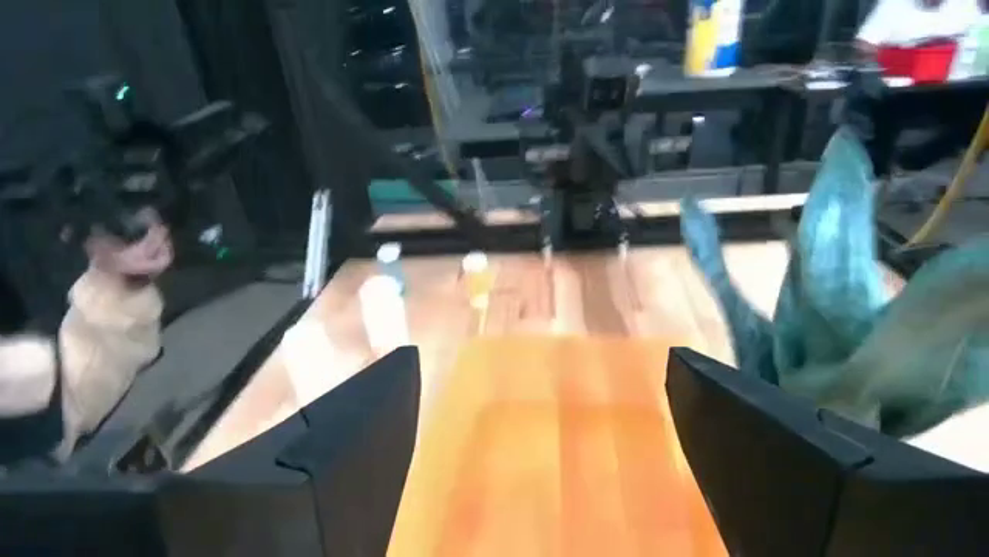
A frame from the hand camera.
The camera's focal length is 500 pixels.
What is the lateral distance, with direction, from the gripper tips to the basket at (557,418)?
right by 3.6 centimetres
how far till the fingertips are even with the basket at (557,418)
27.0 centimetres
